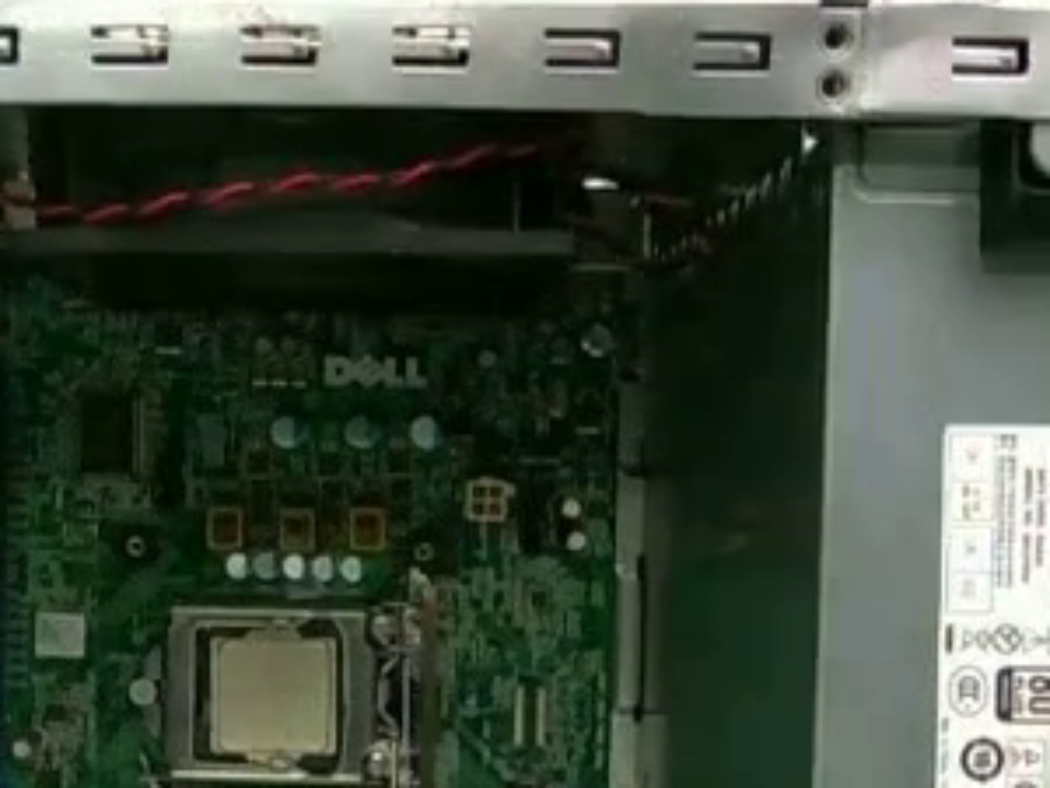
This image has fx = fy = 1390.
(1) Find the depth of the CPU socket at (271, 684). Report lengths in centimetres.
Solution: 35.8 cm
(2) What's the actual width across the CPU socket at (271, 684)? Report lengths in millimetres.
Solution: 51 mm
